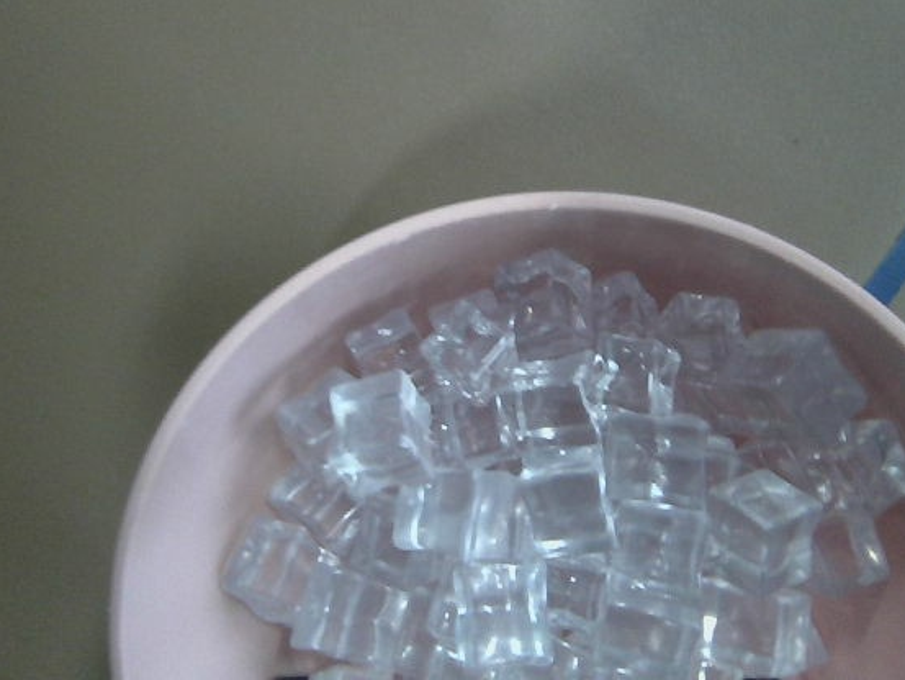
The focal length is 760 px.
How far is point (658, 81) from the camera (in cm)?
24.7
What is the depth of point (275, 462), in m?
0.223
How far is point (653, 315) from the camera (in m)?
0.209
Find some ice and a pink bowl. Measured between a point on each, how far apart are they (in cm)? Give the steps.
Ice: pixel (267, 569), depth: about 21.0 cm
Pink bowl: pixel (213, 462), depth: about 19.4 cm
Gap in the image plane: about 3.5 cm
Depth gap = 21.0 - 19.4 = 1.6 cm
Straight-line distance = sqrt(gap in the image plane^2 + depth gap^2) = sqrt(3.5^2 + 1.6^2) = 3.8 cm
